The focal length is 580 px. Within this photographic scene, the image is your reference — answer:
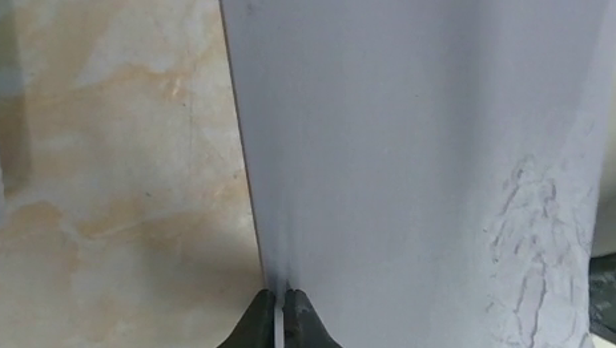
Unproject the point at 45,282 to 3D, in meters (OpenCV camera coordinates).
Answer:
(-0.059, 0.024, 0.124)

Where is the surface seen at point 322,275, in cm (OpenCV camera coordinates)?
(0.4, 2.8, 15.6)

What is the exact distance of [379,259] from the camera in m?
0.16

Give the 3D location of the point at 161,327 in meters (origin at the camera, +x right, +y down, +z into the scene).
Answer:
(-0.037, 0.038, 0.139)

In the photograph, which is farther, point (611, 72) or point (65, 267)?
point (611, 72)

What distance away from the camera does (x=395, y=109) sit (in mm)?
152

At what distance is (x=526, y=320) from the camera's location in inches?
7.52

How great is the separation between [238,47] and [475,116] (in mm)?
70

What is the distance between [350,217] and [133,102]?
0.210ft

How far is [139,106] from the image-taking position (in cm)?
12.4

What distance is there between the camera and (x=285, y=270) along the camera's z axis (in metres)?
0.15

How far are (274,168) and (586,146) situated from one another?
10.3cm

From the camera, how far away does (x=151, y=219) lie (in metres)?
0.13

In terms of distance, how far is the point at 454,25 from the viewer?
5.99 inches

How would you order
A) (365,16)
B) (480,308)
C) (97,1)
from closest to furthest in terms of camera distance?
(97,1), (365,16), (480,308)

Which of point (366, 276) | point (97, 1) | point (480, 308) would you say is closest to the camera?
point (97, 1)

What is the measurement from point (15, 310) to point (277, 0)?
3.57 inches

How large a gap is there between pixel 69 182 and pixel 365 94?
7.3cm

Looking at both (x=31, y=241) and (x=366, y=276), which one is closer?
(x=31, y=241)

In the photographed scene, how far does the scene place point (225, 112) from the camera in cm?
13.2

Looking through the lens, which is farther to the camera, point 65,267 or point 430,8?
point 430,8

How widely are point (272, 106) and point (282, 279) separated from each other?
0.05 meters

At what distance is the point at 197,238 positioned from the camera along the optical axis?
13.7 centimetres
